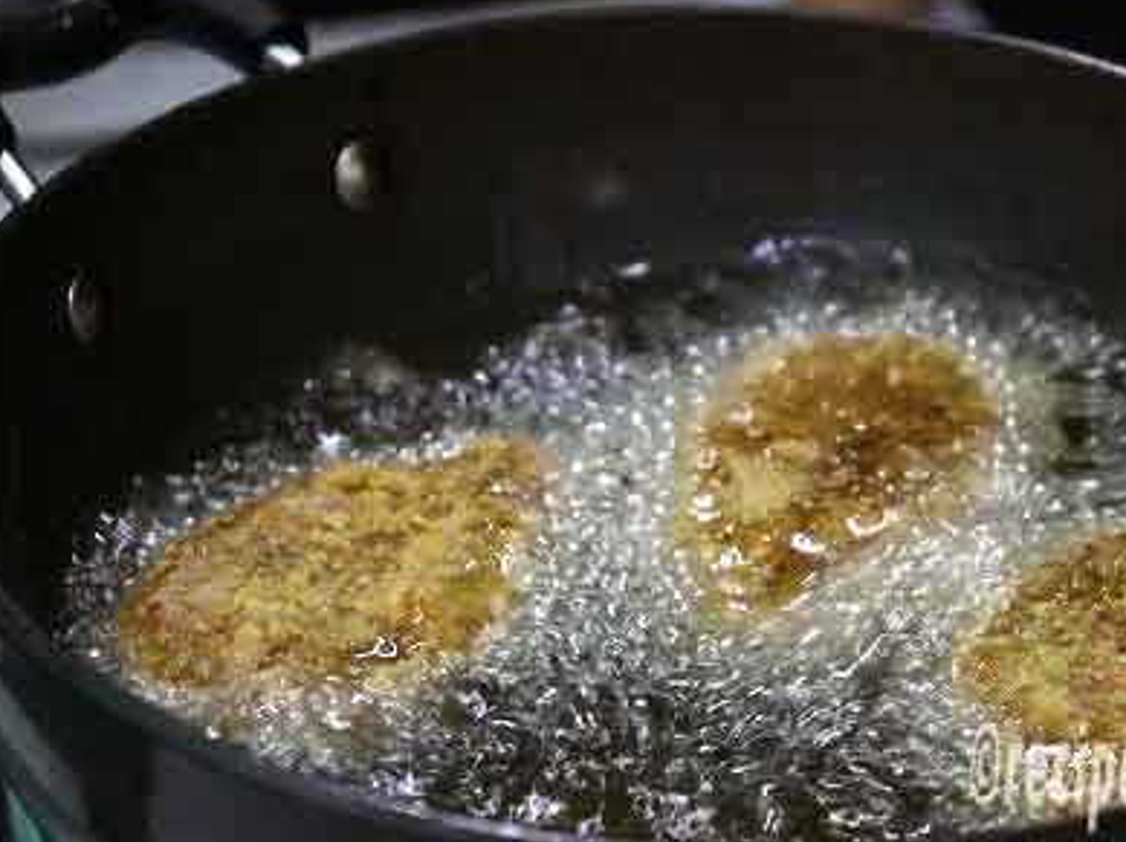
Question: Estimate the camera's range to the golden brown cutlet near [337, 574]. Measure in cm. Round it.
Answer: 49 cm

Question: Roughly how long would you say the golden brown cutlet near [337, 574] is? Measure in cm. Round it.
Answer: 7 cm

